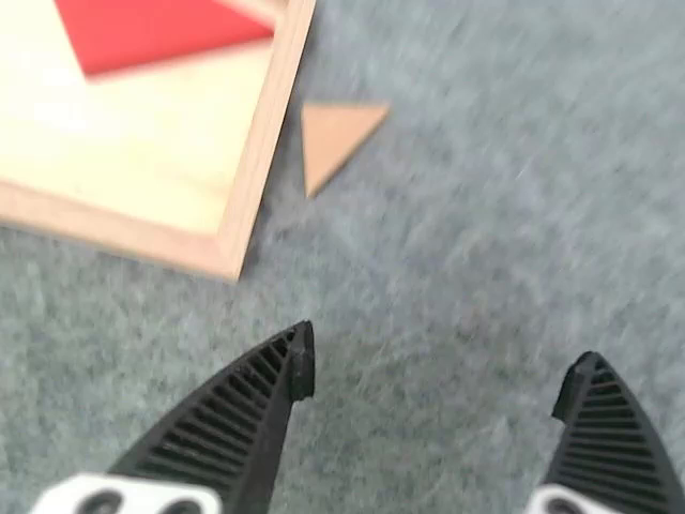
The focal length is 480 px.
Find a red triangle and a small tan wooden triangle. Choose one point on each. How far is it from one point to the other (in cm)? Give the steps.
Red triangle: at (115, 34), depth: about 16.7 cm
Small tan wooden triangle: at (336, 129), depth: about 18.4 cm
Gap in the image plane: about 8.1 cm
Depth gap = 18.4 - 16.7 = 1.7 cm
Distance = sqrt(gap in the image plane^2 + depth gap^2) = sqrt(8.1^2 + 1.7^2) = 8.3 cm
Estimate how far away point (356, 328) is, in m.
0.175
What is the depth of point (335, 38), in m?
0.201
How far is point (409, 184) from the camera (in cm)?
19.5
